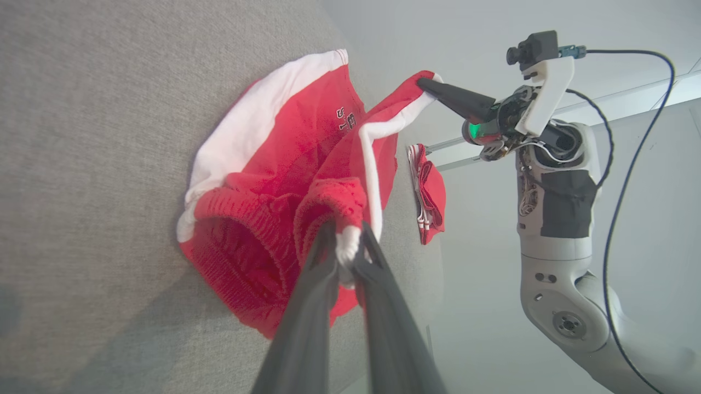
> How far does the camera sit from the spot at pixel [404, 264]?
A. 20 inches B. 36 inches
A
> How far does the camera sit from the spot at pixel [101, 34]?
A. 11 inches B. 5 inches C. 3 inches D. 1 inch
B
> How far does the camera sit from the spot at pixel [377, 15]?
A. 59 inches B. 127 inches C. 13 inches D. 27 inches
D
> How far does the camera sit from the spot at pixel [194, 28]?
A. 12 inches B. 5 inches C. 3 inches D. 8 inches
D
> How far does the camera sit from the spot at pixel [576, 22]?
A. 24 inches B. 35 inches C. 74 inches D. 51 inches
A
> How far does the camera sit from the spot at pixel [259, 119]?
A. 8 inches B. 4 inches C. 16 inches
A
